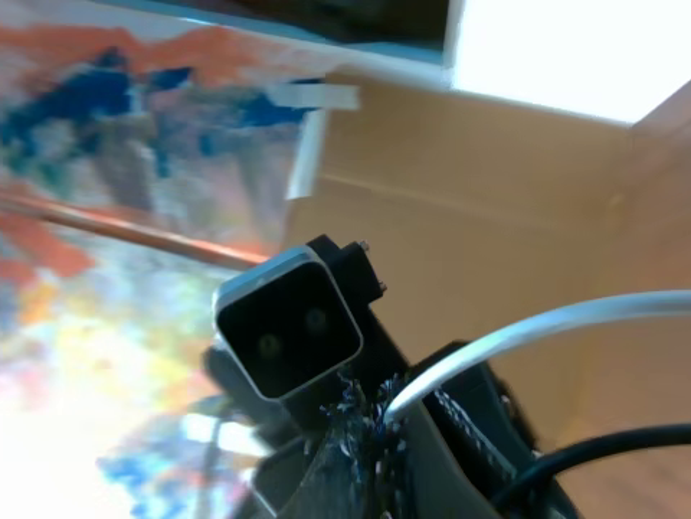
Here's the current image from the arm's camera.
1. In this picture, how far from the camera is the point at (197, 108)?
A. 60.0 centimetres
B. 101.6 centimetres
B
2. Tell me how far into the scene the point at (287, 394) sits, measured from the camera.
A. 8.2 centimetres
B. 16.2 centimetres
B
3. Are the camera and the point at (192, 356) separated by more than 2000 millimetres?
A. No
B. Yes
A
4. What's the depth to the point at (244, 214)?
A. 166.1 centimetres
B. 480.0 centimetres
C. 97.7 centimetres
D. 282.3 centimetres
C
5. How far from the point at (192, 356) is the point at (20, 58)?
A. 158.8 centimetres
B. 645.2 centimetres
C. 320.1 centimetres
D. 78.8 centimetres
D
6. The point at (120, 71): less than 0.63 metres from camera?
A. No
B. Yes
A
